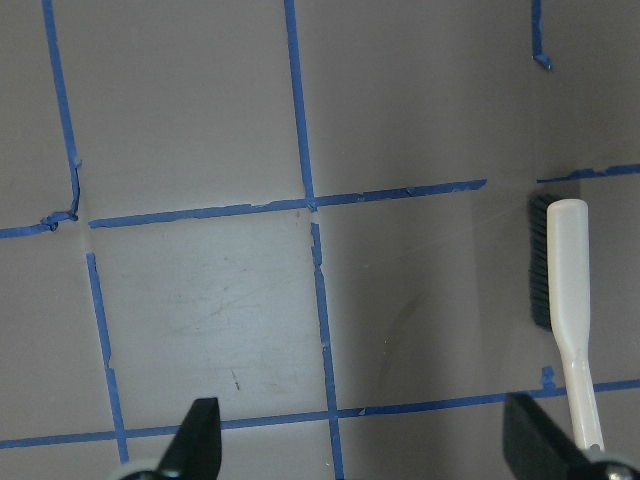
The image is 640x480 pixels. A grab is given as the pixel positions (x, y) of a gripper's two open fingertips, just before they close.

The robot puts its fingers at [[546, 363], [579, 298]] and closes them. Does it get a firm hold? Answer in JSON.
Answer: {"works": false, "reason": "finger_hits_object"}

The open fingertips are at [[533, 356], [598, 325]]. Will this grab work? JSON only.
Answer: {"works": true}

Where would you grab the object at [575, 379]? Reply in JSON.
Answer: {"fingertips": [[527, 316], [592, 314]]}

